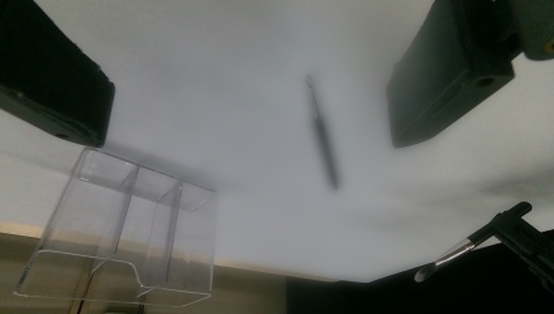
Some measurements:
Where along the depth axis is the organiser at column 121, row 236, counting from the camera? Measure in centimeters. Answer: 20.9 centimetres
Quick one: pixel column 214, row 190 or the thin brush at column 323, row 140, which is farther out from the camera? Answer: pixel column 214, row 190
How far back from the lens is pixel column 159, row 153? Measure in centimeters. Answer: 24.1 centimetres
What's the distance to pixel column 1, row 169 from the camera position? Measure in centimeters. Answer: 24.6 centimetres
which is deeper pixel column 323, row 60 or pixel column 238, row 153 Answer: pixel column 238, row 153
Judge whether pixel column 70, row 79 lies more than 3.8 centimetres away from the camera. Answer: yes
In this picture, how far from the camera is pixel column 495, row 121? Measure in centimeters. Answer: 23.3 centimetres
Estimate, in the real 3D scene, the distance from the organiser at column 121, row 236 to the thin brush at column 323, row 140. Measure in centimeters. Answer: 17.1 centimetres
